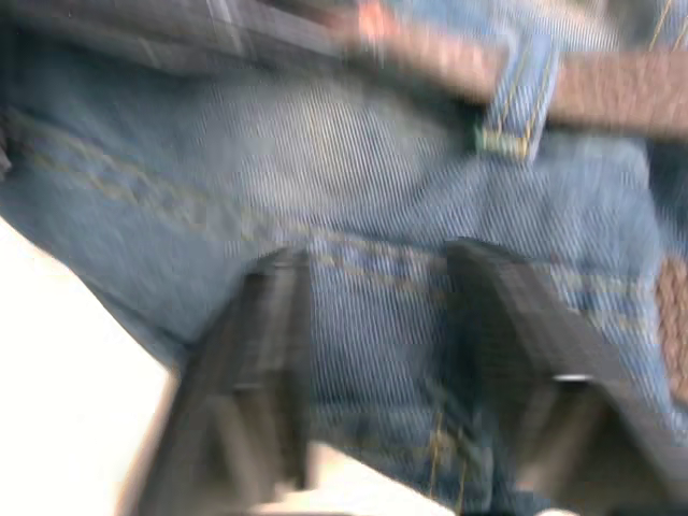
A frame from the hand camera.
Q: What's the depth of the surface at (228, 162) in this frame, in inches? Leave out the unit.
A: 4.5
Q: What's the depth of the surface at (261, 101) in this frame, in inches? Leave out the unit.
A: 4.6
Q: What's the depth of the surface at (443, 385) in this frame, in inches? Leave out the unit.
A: 3.7
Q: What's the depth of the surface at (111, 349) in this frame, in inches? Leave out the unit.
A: 4.3
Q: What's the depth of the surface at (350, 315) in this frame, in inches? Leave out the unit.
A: 4.0
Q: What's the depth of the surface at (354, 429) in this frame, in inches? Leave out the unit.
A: 3.8
